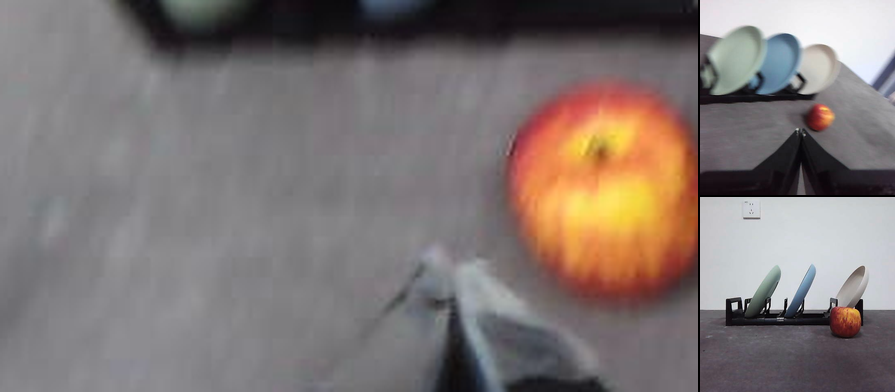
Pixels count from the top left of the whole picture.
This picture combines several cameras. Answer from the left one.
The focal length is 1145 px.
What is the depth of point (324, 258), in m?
0.495
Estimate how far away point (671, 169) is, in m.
0.384
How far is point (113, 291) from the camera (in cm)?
53.0
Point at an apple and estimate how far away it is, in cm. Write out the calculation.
Pixel: (607, 192)
Opposite edges: (608, 82), (608, 299)
Size in pixels = 299 − 82 = 217 px
True size ≈ 7.6 cm
Distance from the camera = focal length × true size ÷ size in pixels = 1145 × 7.6 ÷ 217 = 40.1 cm
